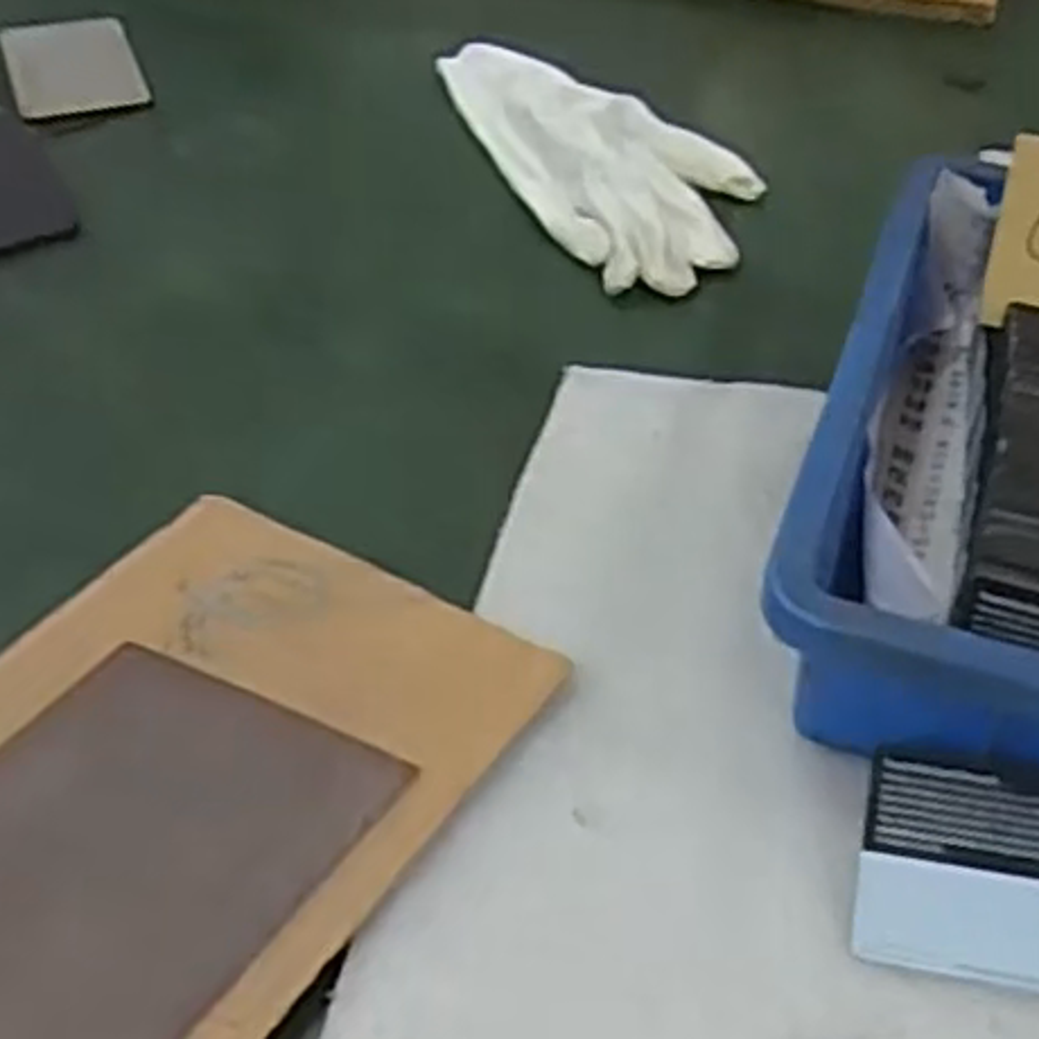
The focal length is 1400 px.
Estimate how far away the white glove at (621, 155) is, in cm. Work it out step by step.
Opposite edges: (448, 93), (740, 257)
Physical size: about 14.5 cm
Size in pixels = sqrt((740 - 448)^2 + (257 - 93)^2) = 335 px
Distance from the camera = focal length * physical size / size in pixels = 1400 * 14.5 / 335 = 60.6 cm
